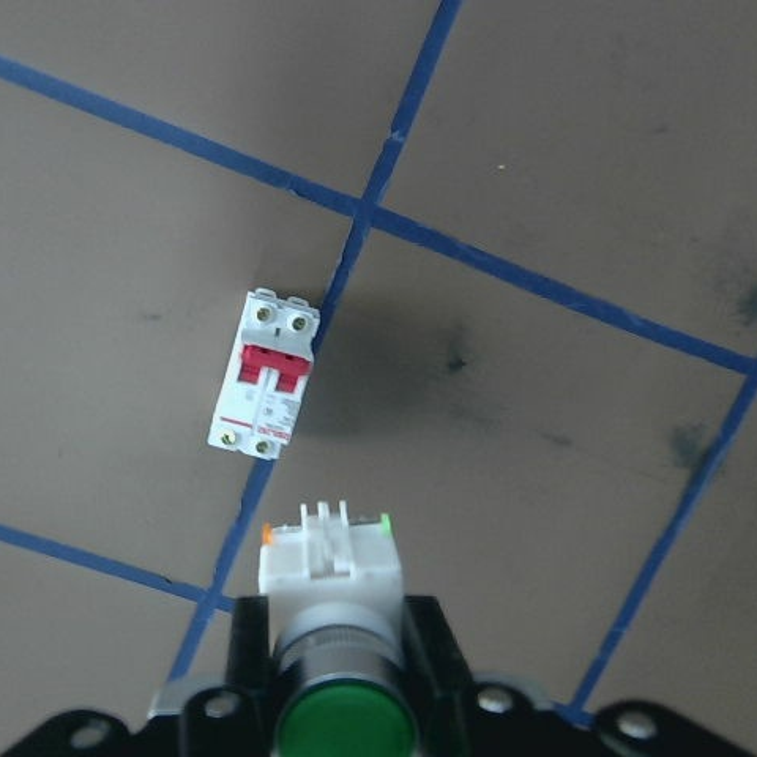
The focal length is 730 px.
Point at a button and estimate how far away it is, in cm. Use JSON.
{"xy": [344, 724], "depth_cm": 12.9}
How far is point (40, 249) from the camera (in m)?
0.404
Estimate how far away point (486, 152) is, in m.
0.399
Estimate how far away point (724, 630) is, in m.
0.466
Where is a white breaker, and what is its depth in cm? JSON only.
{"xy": [270, 372], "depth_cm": 35.5}
